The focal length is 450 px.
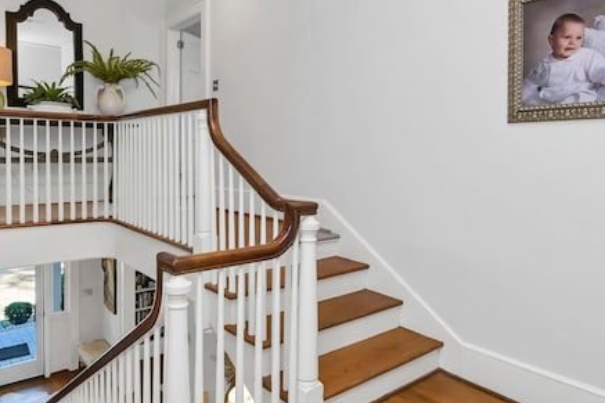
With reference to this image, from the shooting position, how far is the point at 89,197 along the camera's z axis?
4.47m

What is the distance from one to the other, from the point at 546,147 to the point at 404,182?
79 centimetres

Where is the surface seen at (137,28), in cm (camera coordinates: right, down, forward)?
(-188, -197, 484)

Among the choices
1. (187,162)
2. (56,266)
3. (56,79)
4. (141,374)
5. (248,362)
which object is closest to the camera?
(141,374)

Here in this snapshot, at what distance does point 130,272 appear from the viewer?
19.2 ft

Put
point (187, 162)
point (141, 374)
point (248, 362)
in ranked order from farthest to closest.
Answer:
1. point (187, 162)
2. point (248, 362)
3. point (141, 374)

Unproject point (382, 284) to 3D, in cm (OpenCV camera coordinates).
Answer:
(50, 52, 302)

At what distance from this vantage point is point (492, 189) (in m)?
2.50

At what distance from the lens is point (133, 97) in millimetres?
4883

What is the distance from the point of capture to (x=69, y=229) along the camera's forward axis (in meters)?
3.43

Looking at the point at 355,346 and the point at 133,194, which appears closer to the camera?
the point at 355,346

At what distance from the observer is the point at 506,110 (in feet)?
7.92

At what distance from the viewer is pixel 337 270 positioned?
2902 millimetres

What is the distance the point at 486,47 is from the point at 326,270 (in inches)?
61.1

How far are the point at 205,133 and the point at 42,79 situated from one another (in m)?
2.86

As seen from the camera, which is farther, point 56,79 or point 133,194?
point 56,79

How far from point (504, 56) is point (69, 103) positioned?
3744 mm

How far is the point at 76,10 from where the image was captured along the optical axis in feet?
14.4

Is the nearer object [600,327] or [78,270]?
[600,327]

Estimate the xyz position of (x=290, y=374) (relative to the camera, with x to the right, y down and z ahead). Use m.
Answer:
(-0.06, 0.72, 1.95)

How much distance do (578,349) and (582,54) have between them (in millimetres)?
1333

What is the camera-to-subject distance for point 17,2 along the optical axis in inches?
158

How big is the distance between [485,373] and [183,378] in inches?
68.6
